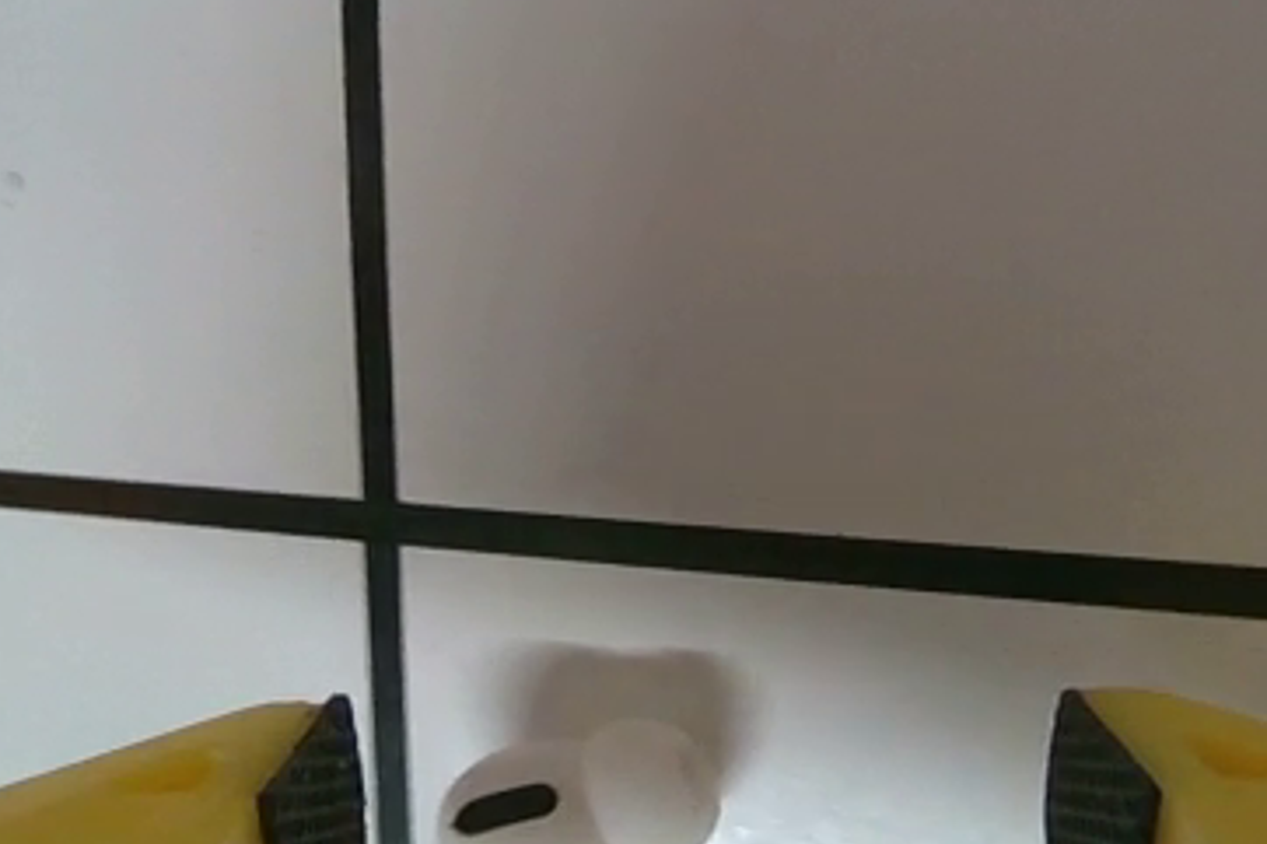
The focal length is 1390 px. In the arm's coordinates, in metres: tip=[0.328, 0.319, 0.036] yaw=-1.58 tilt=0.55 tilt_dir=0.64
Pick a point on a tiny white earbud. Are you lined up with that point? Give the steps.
Tiny white earbud: pixel (568, 814)
Spot straight below the gripper: (796, 662)
Error right in the picture ≈ -0.018 m
Error up in the picture ≈ -0.013 m
Picture right, in the arm's axes = (cos(yaw), sin(yaw)) = (cos(-1.58), sin(-1.58)) = (-0.009, -1.000)
Picture up, in the arm's axes = (-sin(yaw), cos(yaw)) = (1.000, -0.009)
Move = error right · picture right + error up · picture up = -0.018 · (-0.009, -1.000) + (-0.013) · (1.000, -0.009) = (-0.013, 0.018) m
Target = tip + move = (0.328, 0.319) + (-0.013, 0.018) = (0.315, 0.337) m
Distance to move = √((-0.013)² + 0.018²) = 0.022 m
Lined up (within 0.02 m)? 0.022 ≥ 0.02, so no
